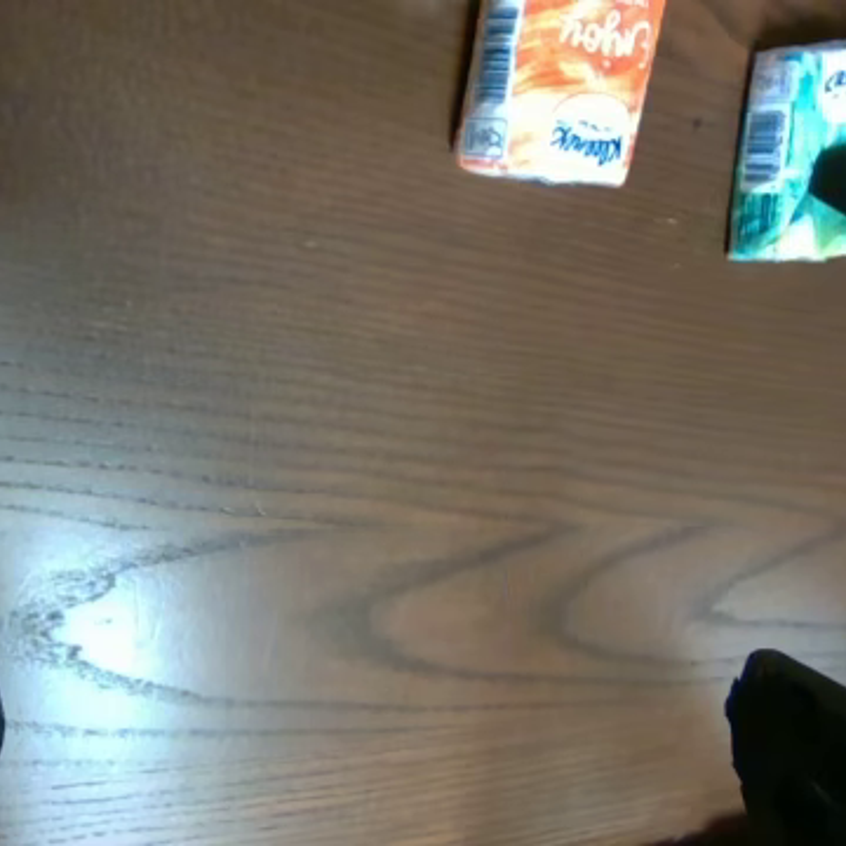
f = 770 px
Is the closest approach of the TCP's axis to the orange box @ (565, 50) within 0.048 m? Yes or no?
No.
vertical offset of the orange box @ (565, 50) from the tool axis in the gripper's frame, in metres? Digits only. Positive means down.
-0.073
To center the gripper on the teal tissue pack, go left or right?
right
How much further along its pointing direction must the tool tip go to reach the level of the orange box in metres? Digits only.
0.175
